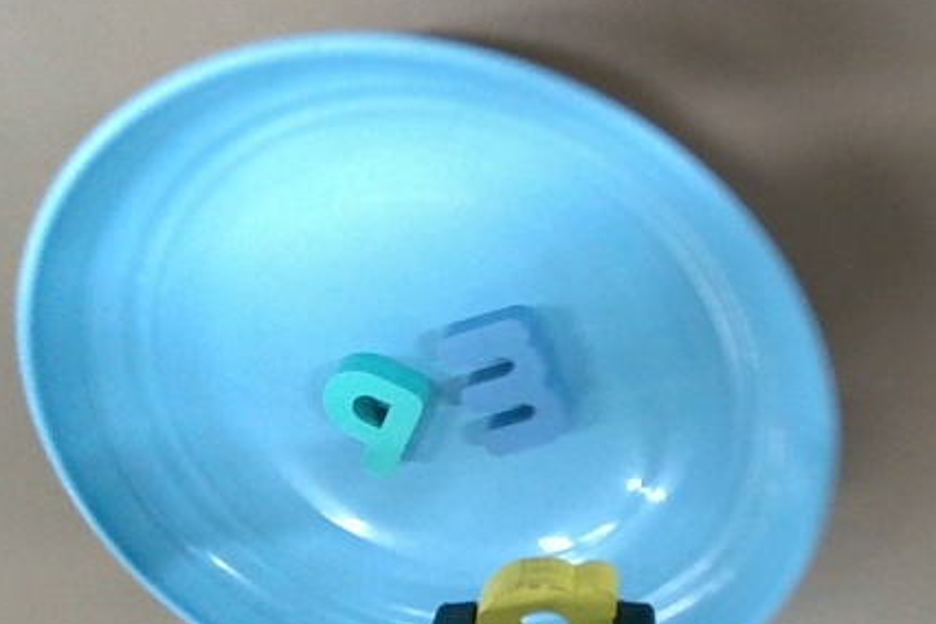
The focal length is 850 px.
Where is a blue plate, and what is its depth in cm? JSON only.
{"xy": [313, 212], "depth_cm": 19.7}
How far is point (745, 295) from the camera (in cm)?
18.4
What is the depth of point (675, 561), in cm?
22.7
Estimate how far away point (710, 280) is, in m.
0.187
